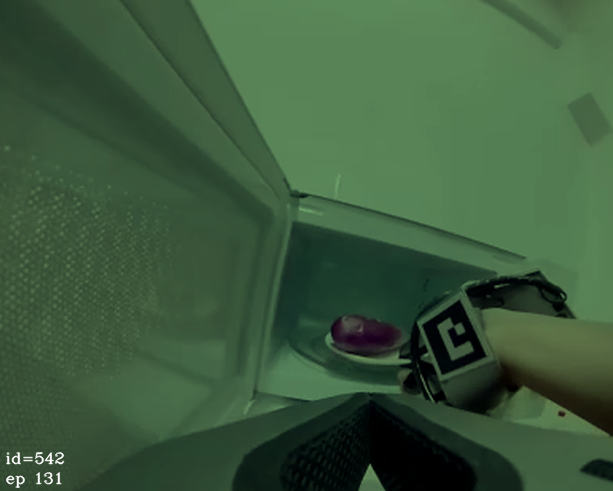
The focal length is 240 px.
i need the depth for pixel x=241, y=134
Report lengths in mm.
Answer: 156 millimeters.
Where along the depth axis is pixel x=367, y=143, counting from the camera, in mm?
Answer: 631 millimeters.
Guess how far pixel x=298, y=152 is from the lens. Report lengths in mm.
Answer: 636 millimeters.
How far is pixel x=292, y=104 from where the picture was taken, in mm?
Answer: 654 millimeters.
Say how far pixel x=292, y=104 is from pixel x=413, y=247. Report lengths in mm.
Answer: 590 millimeters.
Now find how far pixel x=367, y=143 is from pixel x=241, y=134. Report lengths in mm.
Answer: 558 millimeters.
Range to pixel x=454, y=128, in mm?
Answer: 629 millimeters.
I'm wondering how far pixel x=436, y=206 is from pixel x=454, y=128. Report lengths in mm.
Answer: 281 millimeters.
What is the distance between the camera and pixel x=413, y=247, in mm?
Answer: 255 millimeters.
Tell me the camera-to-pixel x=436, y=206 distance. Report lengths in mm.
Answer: 599 millimeters.
